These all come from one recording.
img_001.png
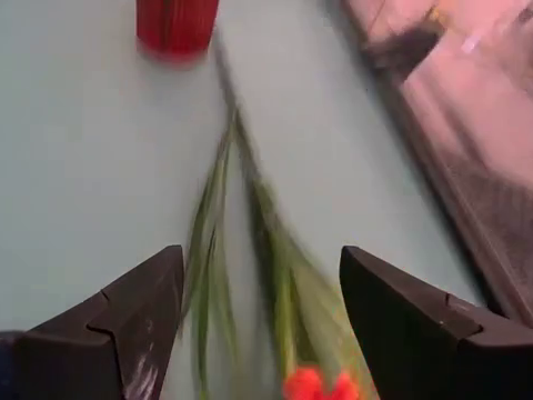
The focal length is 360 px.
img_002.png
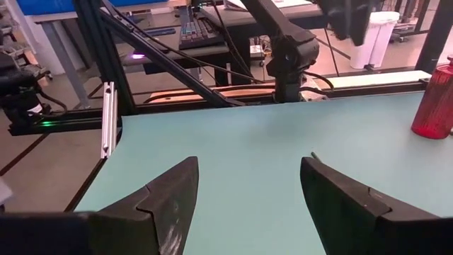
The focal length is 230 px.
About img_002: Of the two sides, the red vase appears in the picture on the right.
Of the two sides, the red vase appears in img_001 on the left.
